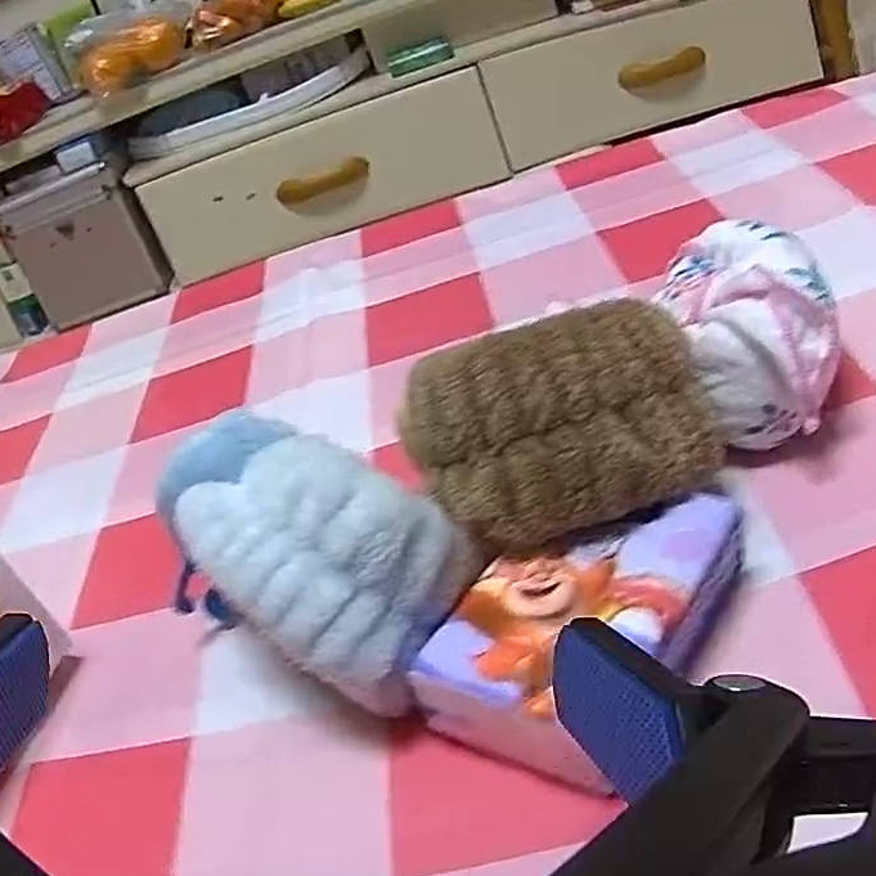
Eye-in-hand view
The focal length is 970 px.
width of the brown furry roll:
7.0 centimeters.
the purple tissue pack observed depth:
20.0 centimeters.
